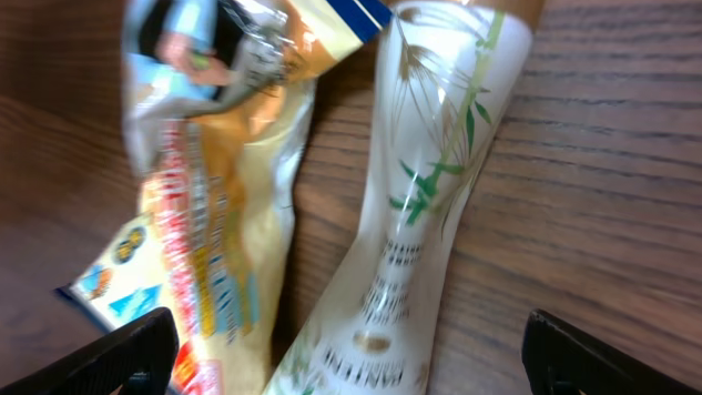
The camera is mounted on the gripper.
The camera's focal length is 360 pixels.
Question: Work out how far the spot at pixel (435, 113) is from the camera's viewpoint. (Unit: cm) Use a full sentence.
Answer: Seen from the camera, the spot at pixel (435, 113) lies at a depth of 9.7 cm.

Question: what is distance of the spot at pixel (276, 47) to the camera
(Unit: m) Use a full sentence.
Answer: Measured from the camera, the spot at pixel (276, 47) is 0.105 m away.

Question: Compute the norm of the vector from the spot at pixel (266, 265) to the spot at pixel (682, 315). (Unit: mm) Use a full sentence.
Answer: The direct distance between the spot at pixel (266, 265) and the spot at pixel (682, 315) works out to 155 mm.

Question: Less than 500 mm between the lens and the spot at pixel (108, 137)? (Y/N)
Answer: Y

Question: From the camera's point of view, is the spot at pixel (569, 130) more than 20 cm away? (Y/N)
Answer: N

